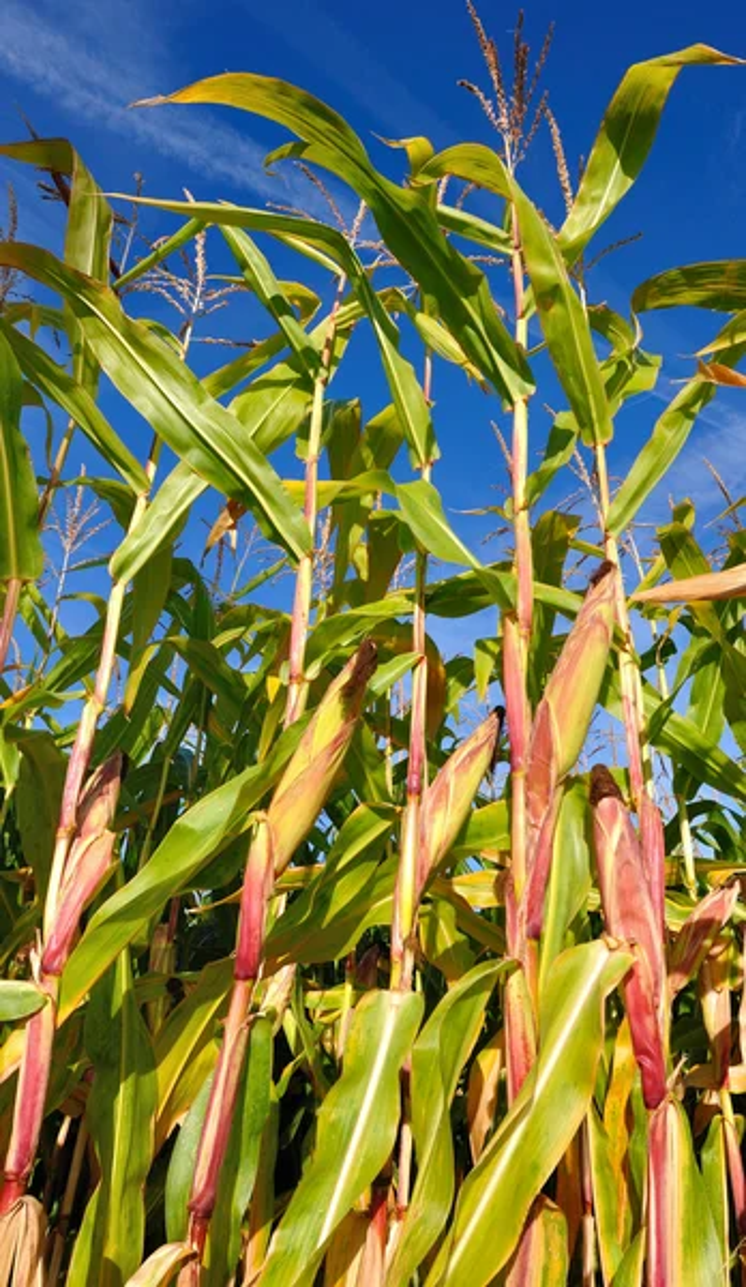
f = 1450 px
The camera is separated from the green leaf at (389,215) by 126.5 cm.
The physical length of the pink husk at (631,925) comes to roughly 26.3 cm.
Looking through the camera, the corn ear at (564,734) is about 116.3 cm away.
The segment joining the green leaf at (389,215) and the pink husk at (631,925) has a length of 63.7 cm.
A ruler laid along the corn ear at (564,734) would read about 30.4 cm.
